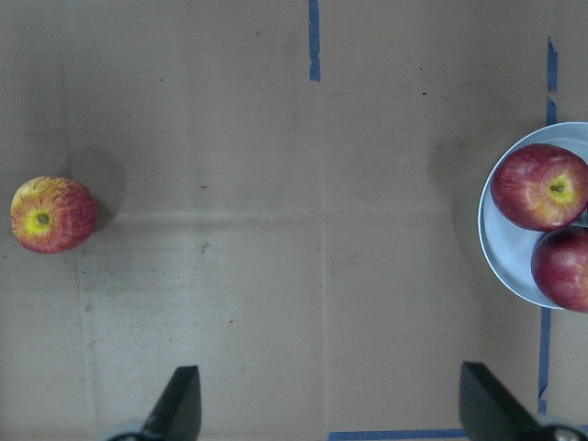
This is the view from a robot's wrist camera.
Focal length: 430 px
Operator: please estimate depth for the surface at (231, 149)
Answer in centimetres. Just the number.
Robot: 42.8
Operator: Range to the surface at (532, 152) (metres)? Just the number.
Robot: 0.374
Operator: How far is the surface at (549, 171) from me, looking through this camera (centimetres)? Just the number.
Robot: 36.2
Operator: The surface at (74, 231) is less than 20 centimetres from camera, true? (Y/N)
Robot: N
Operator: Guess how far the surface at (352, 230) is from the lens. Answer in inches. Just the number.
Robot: 17.2
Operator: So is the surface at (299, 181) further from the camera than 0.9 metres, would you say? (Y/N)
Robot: N
